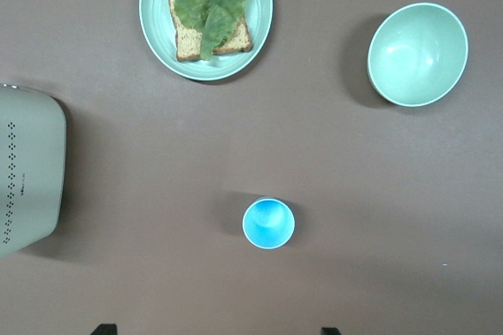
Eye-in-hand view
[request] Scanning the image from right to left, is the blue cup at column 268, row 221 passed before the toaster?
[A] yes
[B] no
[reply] A
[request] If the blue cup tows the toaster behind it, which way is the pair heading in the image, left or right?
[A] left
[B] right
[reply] B
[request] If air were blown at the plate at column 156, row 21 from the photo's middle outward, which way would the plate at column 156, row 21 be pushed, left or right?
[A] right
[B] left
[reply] B
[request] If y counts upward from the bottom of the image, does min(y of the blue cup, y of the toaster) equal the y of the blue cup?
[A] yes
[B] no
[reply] A
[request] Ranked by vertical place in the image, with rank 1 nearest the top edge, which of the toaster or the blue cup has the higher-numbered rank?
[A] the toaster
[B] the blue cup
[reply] B
